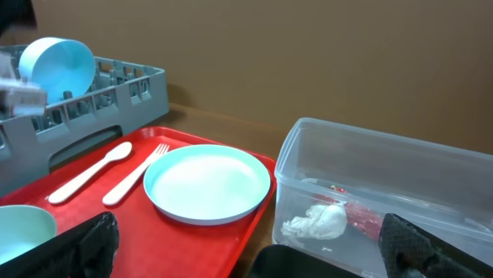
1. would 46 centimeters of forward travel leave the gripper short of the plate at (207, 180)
no
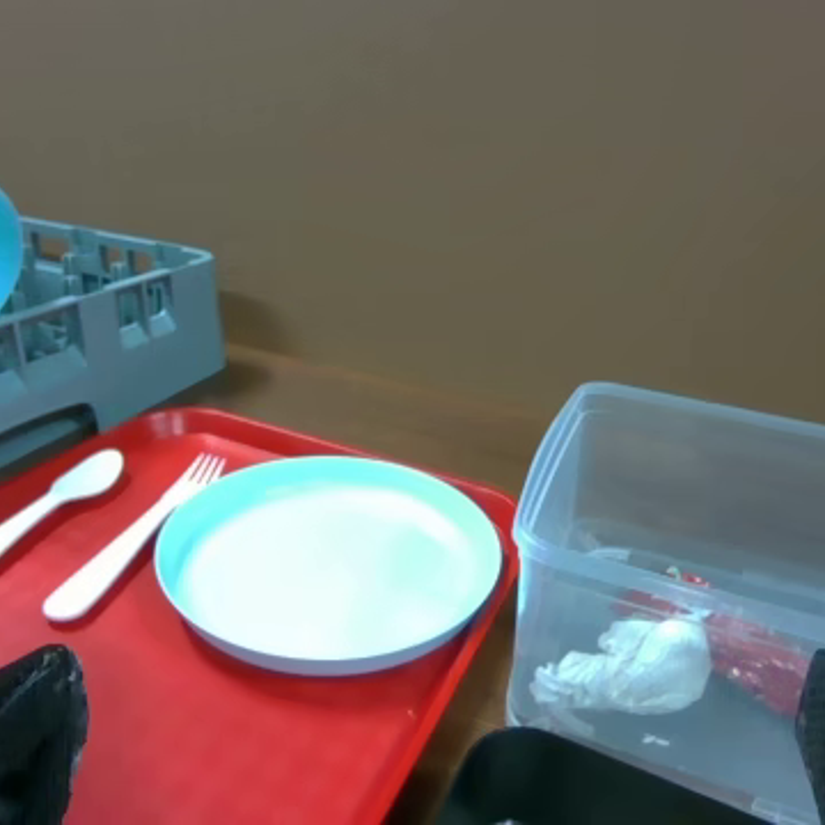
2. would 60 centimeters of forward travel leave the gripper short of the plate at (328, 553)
no
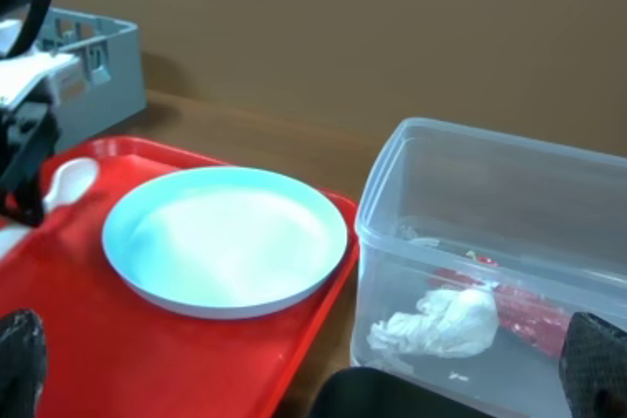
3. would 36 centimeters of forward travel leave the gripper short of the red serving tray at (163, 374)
no
